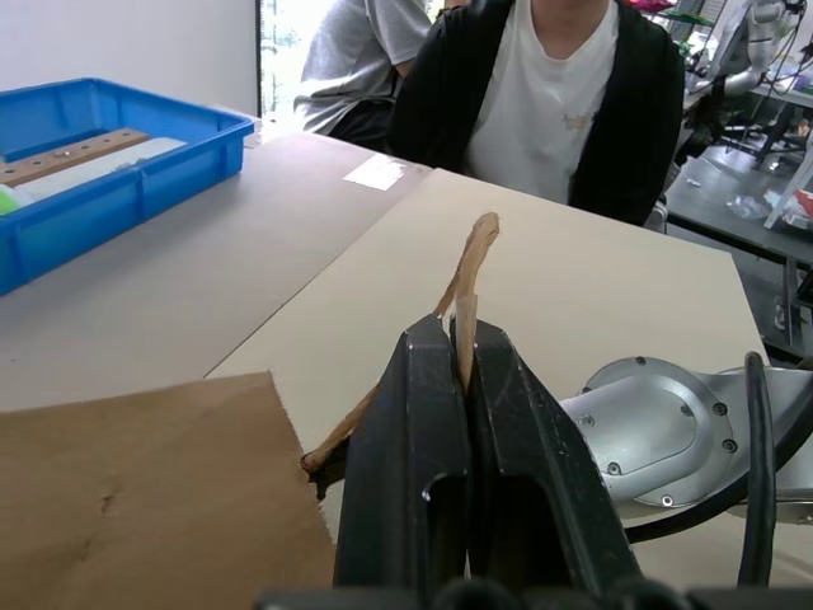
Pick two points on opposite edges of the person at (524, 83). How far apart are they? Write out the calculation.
True size ≈ 46.9 cm
Edges: (419, 53), (678, 127)
Apparent size = √((678 - 419)² + (127 - 53)²) = 269 px
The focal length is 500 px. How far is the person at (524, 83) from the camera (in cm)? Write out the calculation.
Depth = focal length · true size / apparent size = 500 · 46.9 / 269 = 87.2 cm
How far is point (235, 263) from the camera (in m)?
0.444
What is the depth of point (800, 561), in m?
0.274
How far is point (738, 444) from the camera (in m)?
0.191
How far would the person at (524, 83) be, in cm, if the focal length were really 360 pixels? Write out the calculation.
Depth = focal length · true size / apparent size = 360 · 46.9 / 269 = 62.8 cm
